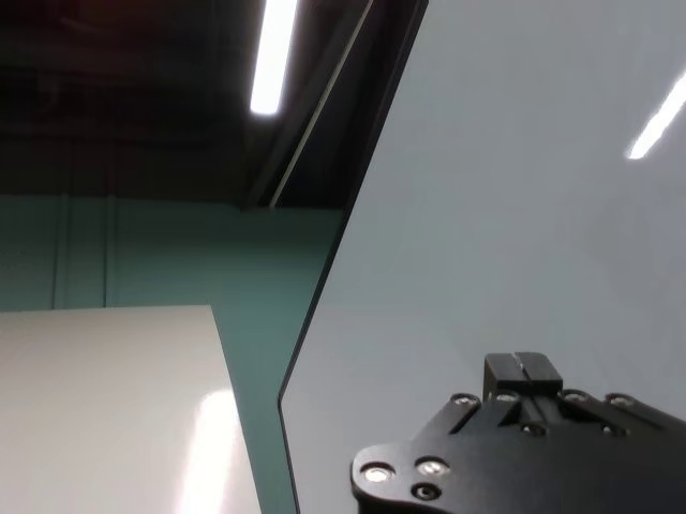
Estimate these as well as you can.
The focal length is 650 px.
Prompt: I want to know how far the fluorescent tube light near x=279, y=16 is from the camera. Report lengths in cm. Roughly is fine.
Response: Around 175 cm.

